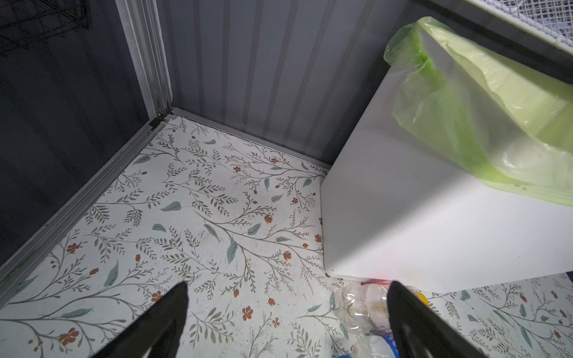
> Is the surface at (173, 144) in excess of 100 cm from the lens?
no
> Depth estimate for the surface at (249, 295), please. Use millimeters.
314
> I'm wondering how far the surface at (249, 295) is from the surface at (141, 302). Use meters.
0.145
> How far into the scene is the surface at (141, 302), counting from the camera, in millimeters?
274
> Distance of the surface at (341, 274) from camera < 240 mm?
no
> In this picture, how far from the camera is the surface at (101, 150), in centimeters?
39.5
